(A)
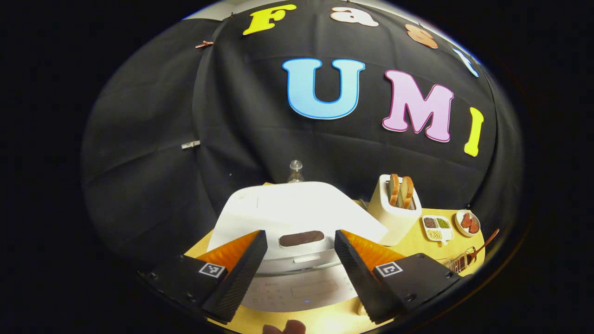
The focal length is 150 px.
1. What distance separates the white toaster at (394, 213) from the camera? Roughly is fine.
approximately 29 centimetres
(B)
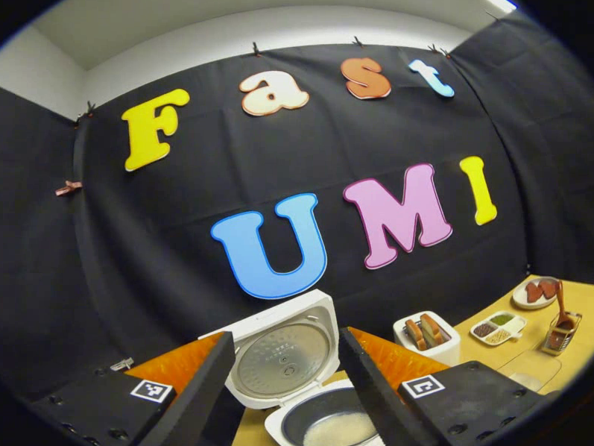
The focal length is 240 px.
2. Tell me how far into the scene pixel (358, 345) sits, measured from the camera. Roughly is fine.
approximately 12 centimetres
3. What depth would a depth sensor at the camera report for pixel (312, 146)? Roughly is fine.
approximately 74 centimetres
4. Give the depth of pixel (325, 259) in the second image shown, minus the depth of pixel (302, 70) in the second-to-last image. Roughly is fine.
22 centimetres
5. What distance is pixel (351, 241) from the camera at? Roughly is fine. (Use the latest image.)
approximately 71 centimetres
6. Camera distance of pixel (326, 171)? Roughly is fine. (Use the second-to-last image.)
approximately 64 centimetres
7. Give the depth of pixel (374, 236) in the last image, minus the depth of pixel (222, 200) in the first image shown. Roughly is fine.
-14 centimetres
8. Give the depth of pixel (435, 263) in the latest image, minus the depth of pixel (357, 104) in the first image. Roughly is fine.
23 centimetres
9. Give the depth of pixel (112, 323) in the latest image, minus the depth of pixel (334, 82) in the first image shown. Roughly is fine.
11 centimetres
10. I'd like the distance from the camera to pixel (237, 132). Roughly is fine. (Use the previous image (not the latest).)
approximately 68 centimetres
